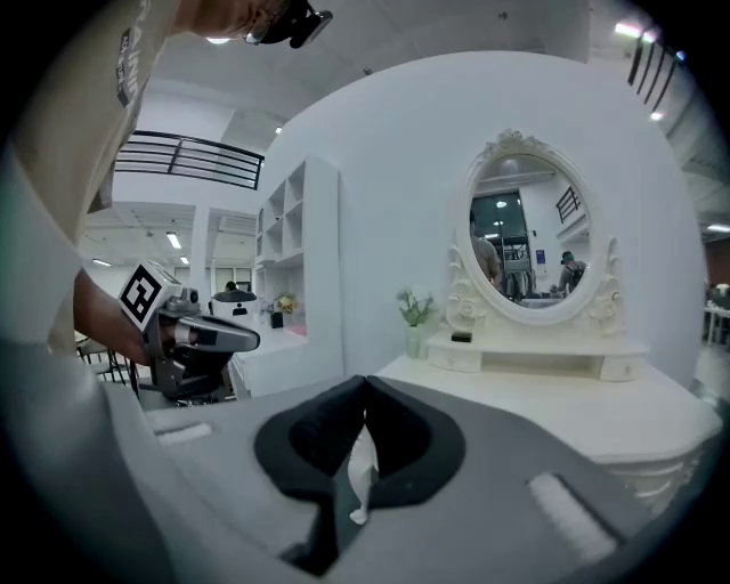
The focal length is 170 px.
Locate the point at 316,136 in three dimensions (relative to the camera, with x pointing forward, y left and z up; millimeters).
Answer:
(1336, 489, 1518)

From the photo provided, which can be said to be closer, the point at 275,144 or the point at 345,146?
the point at 345,146

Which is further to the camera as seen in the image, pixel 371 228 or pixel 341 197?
pixel 341 197

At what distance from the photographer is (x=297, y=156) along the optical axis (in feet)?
5.170

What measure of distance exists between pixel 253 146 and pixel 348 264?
3651mm

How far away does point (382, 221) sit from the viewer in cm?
89.3

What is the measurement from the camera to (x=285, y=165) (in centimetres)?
176.5

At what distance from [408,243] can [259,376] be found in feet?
3.207

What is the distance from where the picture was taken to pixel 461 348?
48.1cm

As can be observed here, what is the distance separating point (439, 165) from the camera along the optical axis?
674 mm

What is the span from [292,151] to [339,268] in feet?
5.880

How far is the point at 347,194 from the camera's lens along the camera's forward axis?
1.061 metres

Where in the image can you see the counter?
[548,399]

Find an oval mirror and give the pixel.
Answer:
(532, 234)

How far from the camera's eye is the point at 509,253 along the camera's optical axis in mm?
532

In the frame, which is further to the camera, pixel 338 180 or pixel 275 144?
pixel 275 144

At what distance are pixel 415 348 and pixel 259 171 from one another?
12.656 feet

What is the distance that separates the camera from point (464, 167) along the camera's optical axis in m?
0.602

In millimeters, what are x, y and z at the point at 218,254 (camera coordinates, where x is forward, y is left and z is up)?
(3727, 3933, 927)
